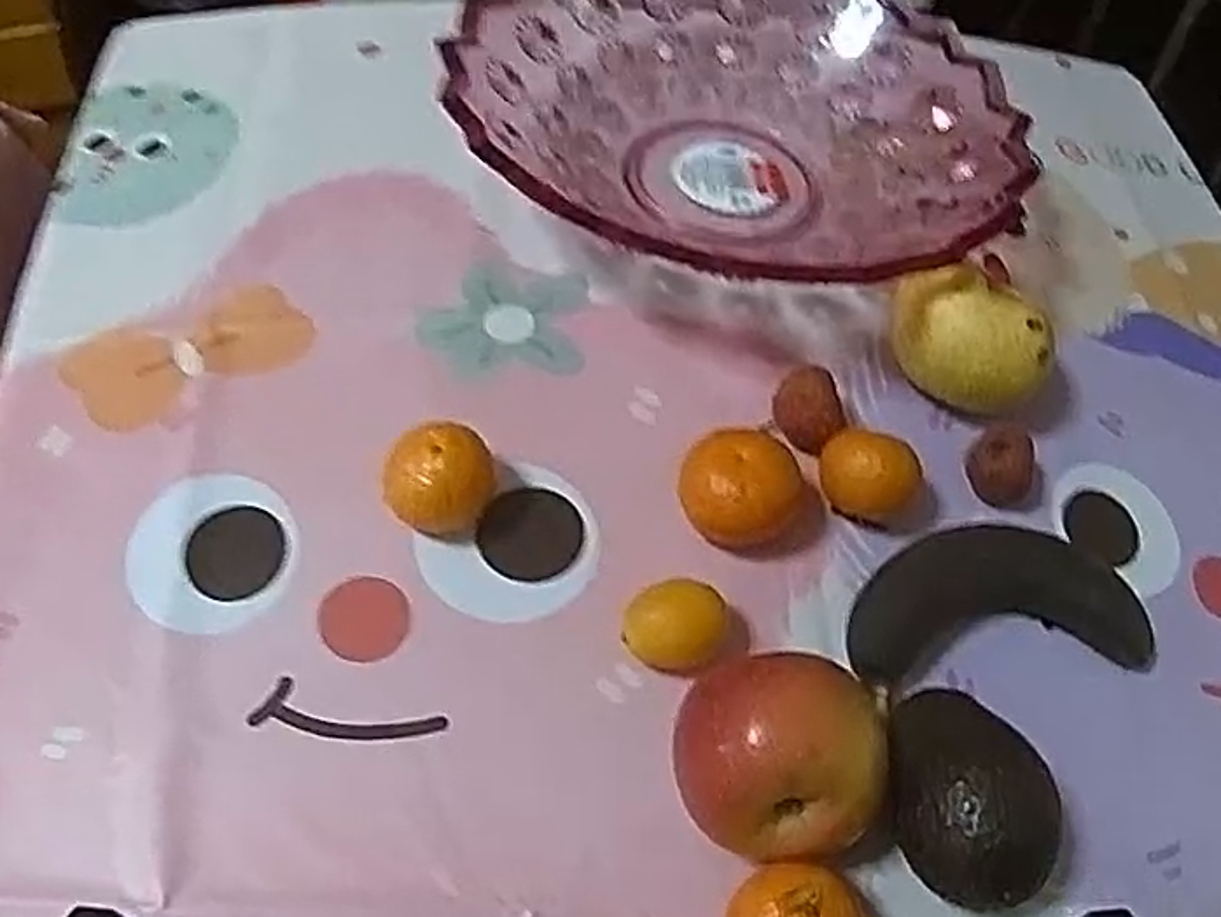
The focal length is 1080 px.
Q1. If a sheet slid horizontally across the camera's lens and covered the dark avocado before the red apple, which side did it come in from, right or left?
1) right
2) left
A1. 1

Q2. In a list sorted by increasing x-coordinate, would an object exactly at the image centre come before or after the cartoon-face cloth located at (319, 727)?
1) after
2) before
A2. 1

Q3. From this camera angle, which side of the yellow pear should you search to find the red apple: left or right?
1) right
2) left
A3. 2

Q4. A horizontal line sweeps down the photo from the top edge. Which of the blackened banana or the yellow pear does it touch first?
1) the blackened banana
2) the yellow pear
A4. 2

